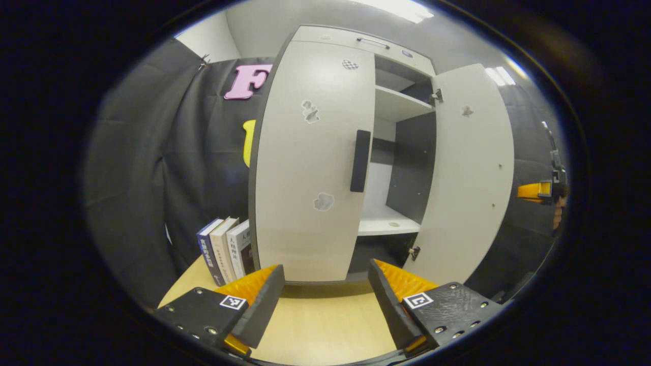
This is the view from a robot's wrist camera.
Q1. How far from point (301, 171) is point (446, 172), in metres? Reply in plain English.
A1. Point (446, 172) and point (301, 171) are 0.402 metres apart.

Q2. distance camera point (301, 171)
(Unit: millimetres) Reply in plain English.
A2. The range from the camera to point (301, 171) is 351 millimetres.

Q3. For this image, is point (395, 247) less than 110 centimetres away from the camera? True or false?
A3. True

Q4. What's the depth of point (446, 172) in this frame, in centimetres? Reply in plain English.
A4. From where the picture was taken, point (446, 172) is about 37.1 centimetres away.

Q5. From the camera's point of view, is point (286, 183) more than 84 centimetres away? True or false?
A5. False

